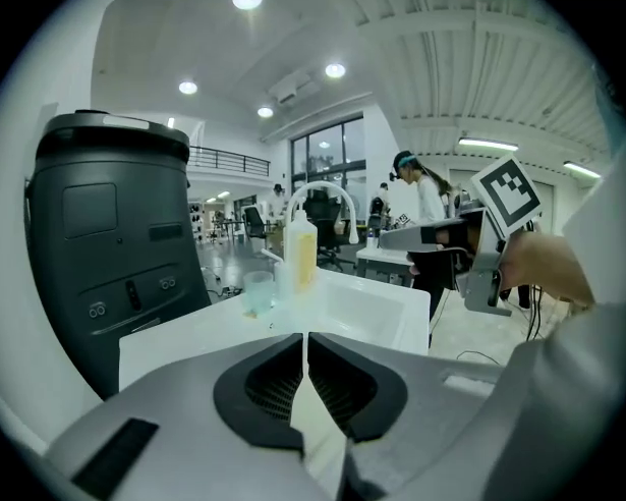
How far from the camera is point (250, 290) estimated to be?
357mm

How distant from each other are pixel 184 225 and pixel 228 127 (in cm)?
651.3

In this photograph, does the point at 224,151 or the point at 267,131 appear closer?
the point at 224,151

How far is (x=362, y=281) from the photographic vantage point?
560 mm

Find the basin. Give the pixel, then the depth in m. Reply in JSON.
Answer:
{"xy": [376, 309], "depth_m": 0.474}

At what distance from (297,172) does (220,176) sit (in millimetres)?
3027

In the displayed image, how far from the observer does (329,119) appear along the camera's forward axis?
4.426 m

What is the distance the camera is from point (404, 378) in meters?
0.046

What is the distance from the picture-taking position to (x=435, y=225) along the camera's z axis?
141 millimetres

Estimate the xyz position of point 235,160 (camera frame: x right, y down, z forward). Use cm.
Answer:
(-292.0, -346.7, 502.5)

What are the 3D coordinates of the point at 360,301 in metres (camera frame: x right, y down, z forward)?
(0.167, 0.178, 0.507)

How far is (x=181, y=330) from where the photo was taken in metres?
0.256

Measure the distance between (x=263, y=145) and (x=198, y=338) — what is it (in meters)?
7.469

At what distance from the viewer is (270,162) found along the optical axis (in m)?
6.189

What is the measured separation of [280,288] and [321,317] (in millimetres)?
225

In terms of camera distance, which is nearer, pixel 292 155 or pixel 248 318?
pixel 248 318

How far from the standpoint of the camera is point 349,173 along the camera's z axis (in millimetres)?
4910
